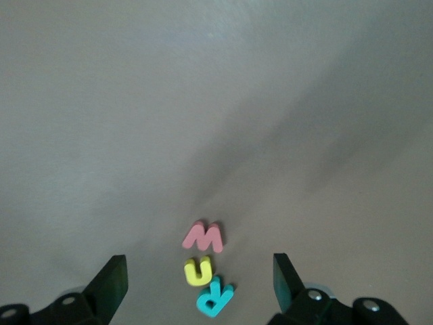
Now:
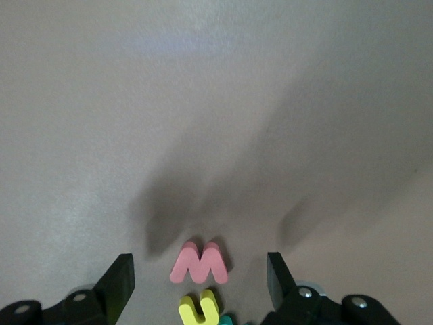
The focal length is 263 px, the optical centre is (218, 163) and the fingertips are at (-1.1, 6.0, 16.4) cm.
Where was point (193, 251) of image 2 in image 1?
[202, 227]
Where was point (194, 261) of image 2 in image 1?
[201, 234]
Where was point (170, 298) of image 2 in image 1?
[179, 258]
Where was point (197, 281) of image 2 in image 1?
[201, 248]
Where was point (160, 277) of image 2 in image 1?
[174, 243]
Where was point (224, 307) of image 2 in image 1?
[216, 270]
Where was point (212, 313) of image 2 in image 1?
[207, 273]
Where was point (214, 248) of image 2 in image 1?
[216, 227]
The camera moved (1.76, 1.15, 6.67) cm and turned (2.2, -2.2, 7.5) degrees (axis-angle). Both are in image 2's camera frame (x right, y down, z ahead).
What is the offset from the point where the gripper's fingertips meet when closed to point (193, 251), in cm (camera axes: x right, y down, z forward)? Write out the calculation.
In image 1: (202, 227)
Lens distortion: small
With the camera's turn undone = (202, 227) rotated by (-2.2, 2.2, -7.5) degrees = (221, 239)
Shift in x = 221 - 193 = 28 px
Pixels from centre = 221 - 218 = 3 px
Depth = (focal length × move right - pixels from centre × move ahead) / shift = (263 × 1.76 - 3 × 6.67) / 28 = (462.88 - 20.01) / 28 = 442.87 / 28 = 15.8 cm
Right of the camera = (x - centre x) × depth / focal length = (193 - 218) × 15.8 / 263 = -1.5 cm
Down from the camera = (y - centre y) × depth / focal length = (251 - 163) × 15.8 / 263 = 5.3 cm
Offset = (right, down, depth) - fingertips = (-1.5, 5.3, 15.8) - (-1.1, 6.0, 16.4) = (-0.4, -0.7, -0.6) cm
Would the fingertips close on that exact spot? yes
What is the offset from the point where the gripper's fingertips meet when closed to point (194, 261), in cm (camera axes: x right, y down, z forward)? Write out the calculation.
In image 1: (201, 234)
Lens distortion: small
With the camera's turn undone = (201, 234) rotated by (-2.2, 2.2, -7.5) degrees = (221, 246)
Shift in x = 221 - 194 = 27 px
Pixels from centre = 221 - 218 = 3 px
Depth = (focal length × move right - pixels from centre × move ahead) / shift = (263 × 1.76 - 3 × 6.67) / 27 = (462.88 - 20.01) / 27 = 442.87 / 27 = 16.4 cm
Right of the camera = (x - centre x) × depth / focal length = (194 - 218) × 16.4 / 263 = -1.5 cm
Down from the camera = (y - centre y) × depth / focal length = (261 - 163) × 16.4 / 263 = 6.1 cm
Offset = (right, down, depth) - fingertips = (-1.5, 6.1, 16.4) - (-1.1, 6.0, 16.4) = (-0.4, 0.1, 0.0) cm
Would the fingertips close on that exact spot? yes
